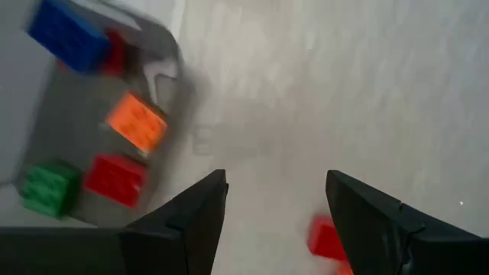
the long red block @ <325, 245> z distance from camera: 23.1 cm.
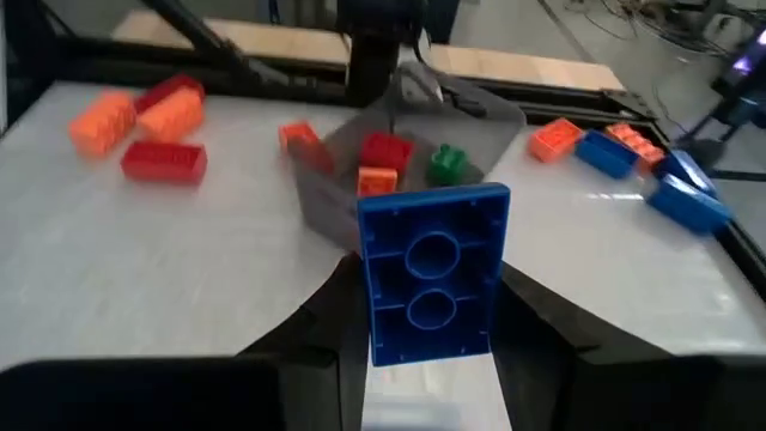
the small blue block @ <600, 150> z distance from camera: 44.5 cm.
